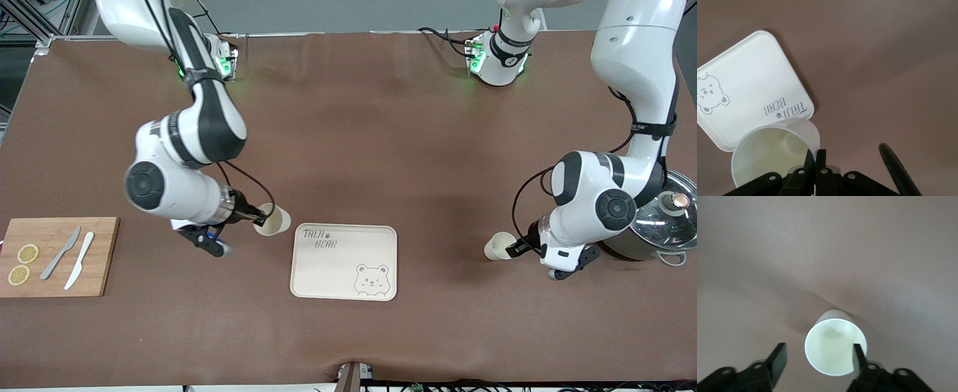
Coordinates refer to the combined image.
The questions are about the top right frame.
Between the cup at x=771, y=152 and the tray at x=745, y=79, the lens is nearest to the cup.
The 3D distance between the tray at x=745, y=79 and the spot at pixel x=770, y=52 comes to 9cm.
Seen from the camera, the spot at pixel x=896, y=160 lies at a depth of 14cm.
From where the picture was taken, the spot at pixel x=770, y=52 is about 35cm away.
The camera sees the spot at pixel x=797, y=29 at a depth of 34cm.
